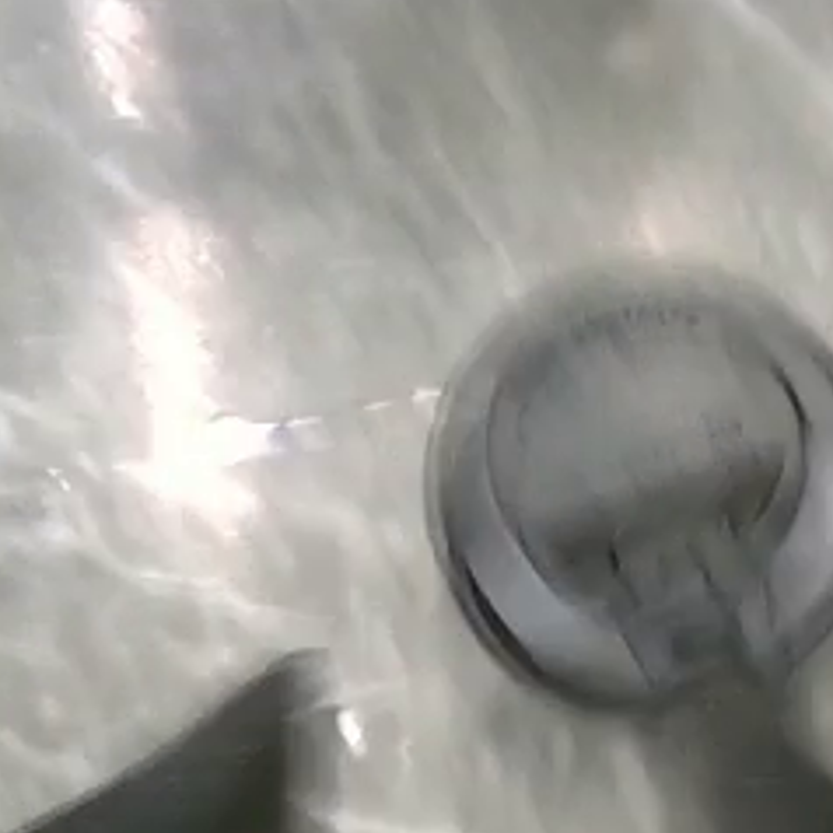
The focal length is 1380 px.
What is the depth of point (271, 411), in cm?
38.6
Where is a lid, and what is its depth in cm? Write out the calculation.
Pixel: (663, 502)
Opposite edges: (633, 277), (681, 690)
Size in pixels = sqrt((681 - 633)^2 + (690 - 277)^2) = 416 px
True size: about 8.0 cm
Distance = focal length * true size / size in pixels = 1380 * 8.0 / 416 = 26.5 cm
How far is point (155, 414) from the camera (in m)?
0.387
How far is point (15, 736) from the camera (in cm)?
38.0
